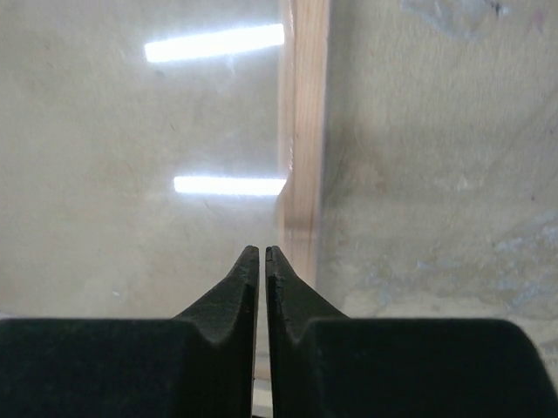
Camera-wise, pixel (153, 219) or pixel (484, 79), which is closer?
Answer: Pixel (484, 79)
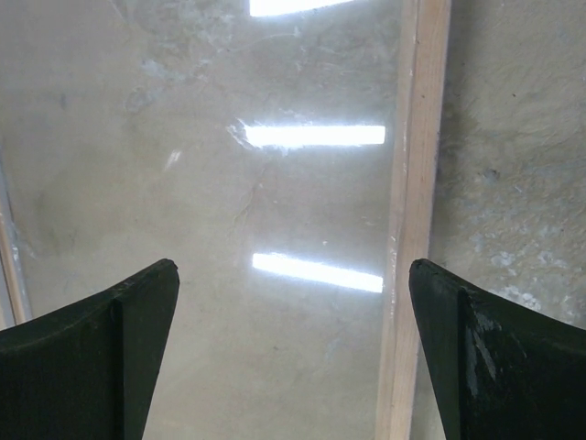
Camera-wise, pixel (485, 267) or pixel (198, 318), which is closer?
Answer: Pixel (485, 267)
